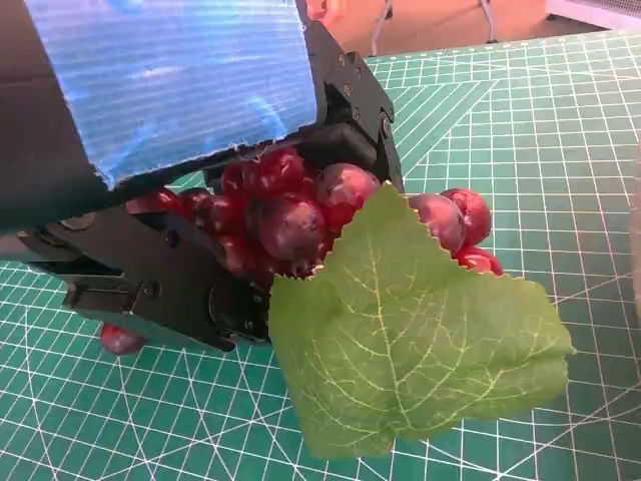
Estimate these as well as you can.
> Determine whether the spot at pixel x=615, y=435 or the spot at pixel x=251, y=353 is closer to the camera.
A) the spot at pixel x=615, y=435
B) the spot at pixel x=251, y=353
A
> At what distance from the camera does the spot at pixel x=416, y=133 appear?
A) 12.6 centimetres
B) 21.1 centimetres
B
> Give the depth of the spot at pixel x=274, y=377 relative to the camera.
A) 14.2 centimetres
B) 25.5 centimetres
A
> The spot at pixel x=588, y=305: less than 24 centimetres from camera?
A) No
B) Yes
B
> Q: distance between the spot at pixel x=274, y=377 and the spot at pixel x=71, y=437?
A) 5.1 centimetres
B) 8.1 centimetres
B
